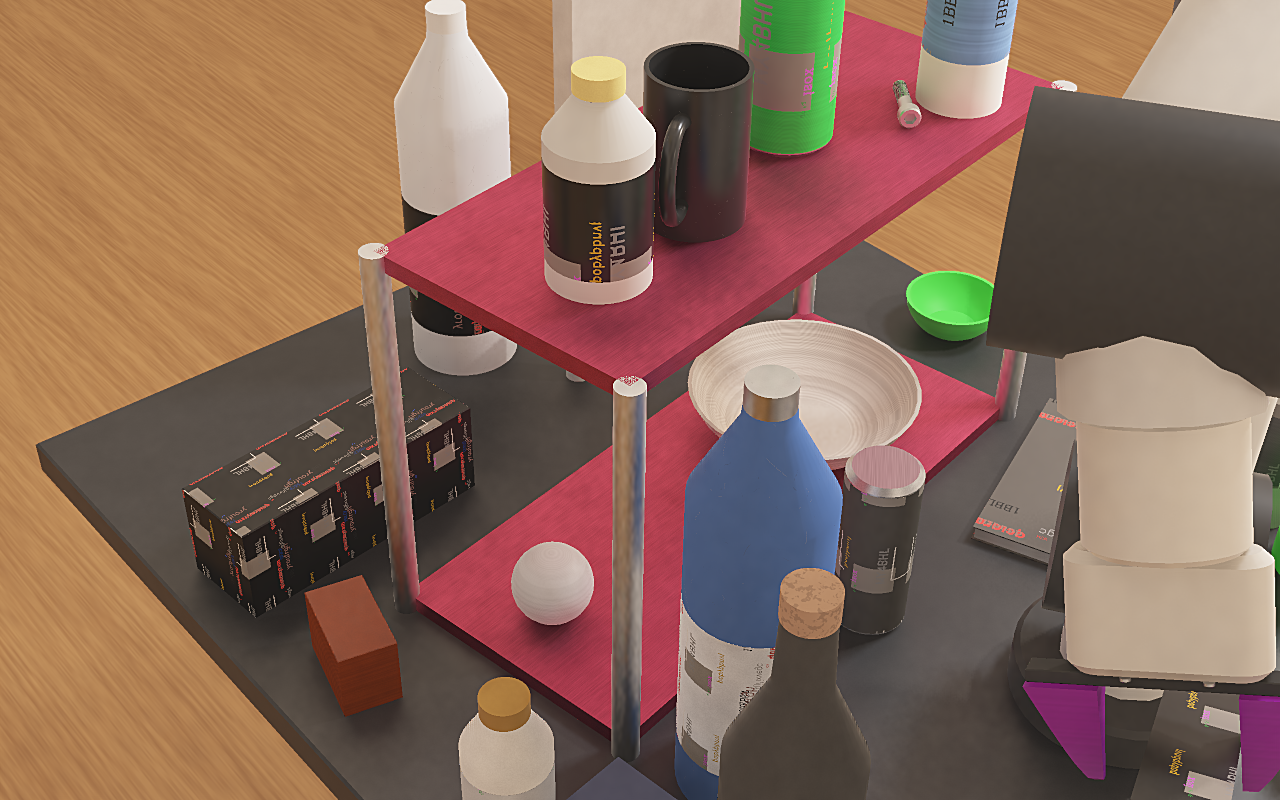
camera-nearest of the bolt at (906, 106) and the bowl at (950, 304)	the bolt
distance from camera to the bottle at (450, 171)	1.3 m
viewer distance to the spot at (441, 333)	1.4 m
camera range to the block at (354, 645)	1.1 m
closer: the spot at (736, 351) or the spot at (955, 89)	the spot at (955, 89)
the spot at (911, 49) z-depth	1.2 m
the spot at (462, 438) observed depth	1.3 m
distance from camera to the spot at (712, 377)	1.4 m
